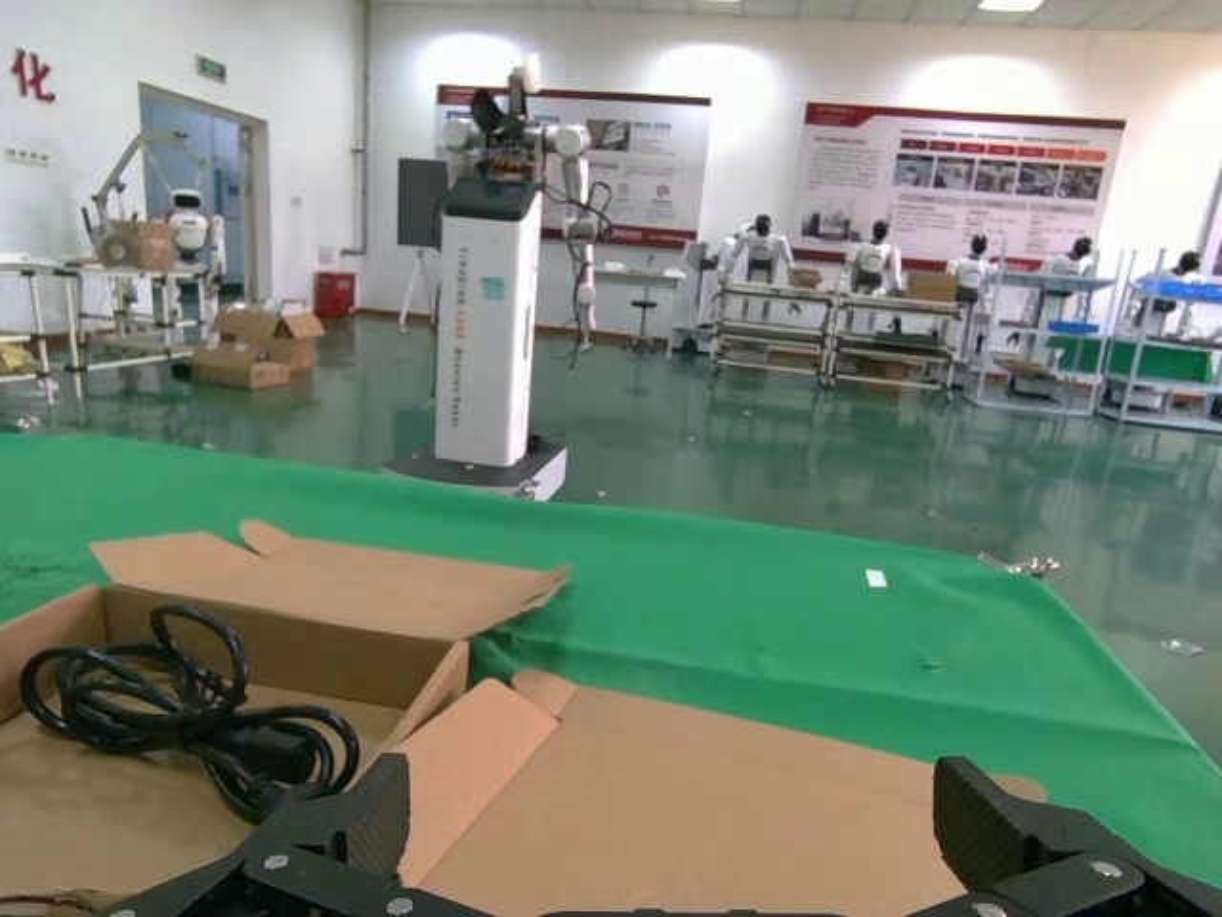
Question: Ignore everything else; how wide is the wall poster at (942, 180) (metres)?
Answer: 1.174 meters.

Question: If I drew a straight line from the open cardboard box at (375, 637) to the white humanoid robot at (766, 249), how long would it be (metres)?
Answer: 6.362 meters.

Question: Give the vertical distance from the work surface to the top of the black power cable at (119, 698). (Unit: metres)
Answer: 0.051 meters.

